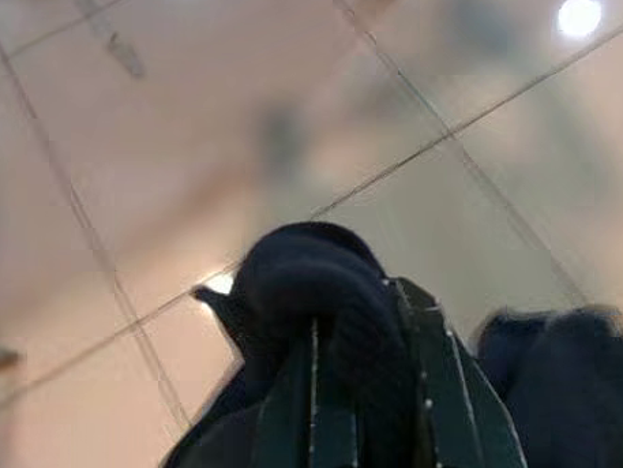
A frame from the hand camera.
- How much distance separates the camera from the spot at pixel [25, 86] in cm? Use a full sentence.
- The camera sees the spot at pixel [25, 86] at a depth of 94.8 centimetres.
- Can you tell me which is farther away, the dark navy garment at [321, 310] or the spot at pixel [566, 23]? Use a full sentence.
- Between the dark navy garment at [321, 310] and the spot at pixel [566, 23], the one lying at greater depth is the spot at pixel [566, 23].
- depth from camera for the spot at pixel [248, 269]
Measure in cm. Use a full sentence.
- The spot at pixel [248, 269] sits 9.3 centimetres from the camera.
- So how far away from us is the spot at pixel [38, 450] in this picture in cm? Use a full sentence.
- The distance from the camera to the spot at pixel [38, 450] is 79.3 centimetres.
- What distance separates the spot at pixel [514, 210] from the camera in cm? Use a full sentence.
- From where the picture was taken, the spot at pixel [514, 210] is about 79.1 centimetres away.
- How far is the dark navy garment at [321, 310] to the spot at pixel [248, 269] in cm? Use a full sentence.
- Measured in 3D, the distance from the dark navy garment at [321, 310] to the spot at pixel [248, 269] is 1.5 centimetres.
